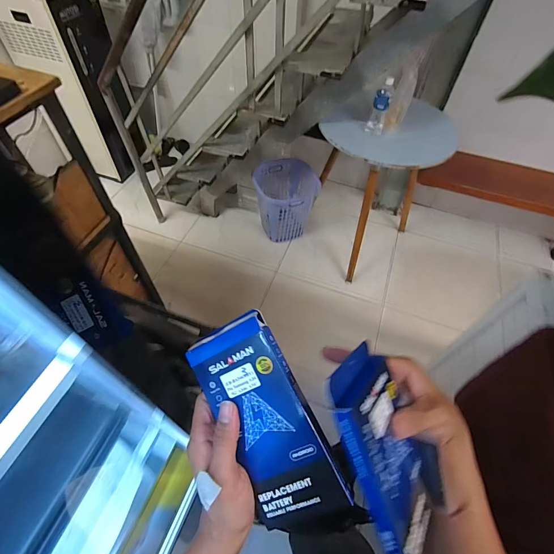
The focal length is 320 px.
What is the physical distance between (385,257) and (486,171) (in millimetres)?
651

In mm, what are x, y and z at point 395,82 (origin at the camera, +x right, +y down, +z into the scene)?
(400, -656, 1084)

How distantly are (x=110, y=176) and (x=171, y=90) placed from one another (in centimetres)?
66.2

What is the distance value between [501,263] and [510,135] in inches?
35.73

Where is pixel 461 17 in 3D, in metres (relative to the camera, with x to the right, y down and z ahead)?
(0.660, -0.927, 1.143)

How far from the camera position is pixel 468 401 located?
0.540m

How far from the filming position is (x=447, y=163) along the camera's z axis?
1.380 metres

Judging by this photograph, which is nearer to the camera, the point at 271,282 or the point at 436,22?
the point at 436,22

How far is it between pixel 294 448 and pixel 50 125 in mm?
872

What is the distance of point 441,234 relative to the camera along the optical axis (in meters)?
1.929

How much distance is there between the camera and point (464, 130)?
1367 millimetres

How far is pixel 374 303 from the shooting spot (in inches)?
66.50

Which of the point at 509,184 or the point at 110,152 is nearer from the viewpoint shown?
the point at 509,184

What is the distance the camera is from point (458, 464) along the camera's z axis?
324 millimetres

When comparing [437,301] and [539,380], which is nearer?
[539,380]

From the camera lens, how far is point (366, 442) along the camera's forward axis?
0.252 meters

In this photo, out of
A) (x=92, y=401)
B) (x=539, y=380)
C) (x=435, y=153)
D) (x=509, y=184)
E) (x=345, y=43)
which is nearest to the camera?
(x=539, y=380)

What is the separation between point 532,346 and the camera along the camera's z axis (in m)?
0.441

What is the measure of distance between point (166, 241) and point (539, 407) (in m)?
1.688

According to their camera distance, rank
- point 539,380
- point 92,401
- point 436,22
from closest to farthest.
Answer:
point 539,380 → point 92,401 → point 436,22

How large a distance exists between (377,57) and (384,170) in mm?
837

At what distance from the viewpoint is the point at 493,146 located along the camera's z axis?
130.2 centimetres

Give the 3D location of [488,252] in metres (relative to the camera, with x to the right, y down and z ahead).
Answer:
(1.255, -0.147, 1.907)
